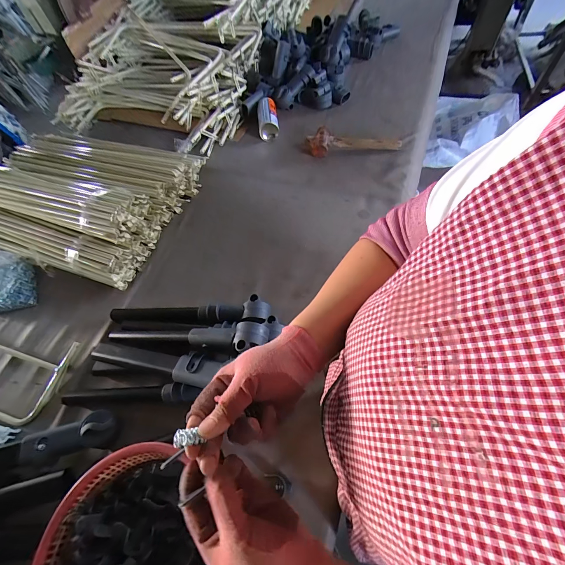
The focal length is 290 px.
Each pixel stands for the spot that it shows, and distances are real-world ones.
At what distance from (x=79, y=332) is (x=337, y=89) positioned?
1.166 metres

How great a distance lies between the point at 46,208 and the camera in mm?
792

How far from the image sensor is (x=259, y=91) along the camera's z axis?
1106 millimetres

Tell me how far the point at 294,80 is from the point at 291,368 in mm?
1123

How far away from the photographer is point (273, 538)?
0.824 ft

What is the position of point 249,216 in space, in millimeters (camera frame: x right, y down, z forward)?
(-100, -198, 883)

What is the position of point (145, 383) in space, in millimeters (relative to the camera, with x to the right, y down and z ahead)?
(-296, 219, 635)

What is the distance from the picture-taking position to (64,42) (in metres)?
1.297

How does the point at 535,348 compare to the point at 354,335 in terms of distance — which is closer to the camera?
the point at 535,348

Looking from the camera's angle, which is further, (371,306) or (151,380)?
(151,380)

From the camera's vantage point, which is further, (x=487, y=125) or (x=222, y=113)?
(x=487, y=125)

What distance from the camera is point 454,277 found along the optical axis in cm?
20.2

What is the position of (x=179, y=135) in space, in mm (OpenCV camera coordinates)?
(-365, -520, 1038)

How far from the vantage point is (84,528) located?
0.455m

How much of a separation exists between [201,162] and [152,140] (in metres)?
0.228

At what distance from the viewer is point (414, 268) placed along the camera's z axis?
0.787 ft

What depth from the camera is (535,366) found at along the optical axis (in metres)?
0.153

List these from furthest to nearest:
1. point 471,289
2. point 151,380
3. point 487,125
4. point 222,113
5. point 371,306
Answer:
point 487,125
point 222,113
point 151,380
point 371,306
point 471,289

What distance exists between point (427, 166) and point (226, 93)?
4.238ft

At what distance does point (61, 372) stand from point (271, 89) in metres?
1.118

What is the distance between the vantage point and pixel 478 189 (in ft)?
0.644

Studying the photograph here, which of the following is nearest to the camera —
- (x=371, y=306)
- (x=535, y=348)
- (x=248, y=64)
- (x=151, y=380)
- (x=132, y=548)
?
(x=535, y=348)

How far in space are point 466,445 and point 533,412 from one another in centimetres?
4.3
